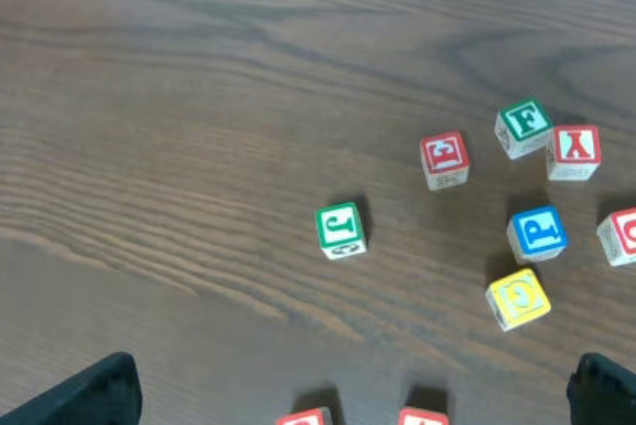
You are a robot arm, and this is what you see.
Should the picture block at pixel (443, 148) be slid right or left to be centred horizontally, assuming the camera doesn't move?
left
Is the picture block at pixel (443, 148) narrow enough to grasp if the fingers open to 0.06 meters? Return a boolean.
true
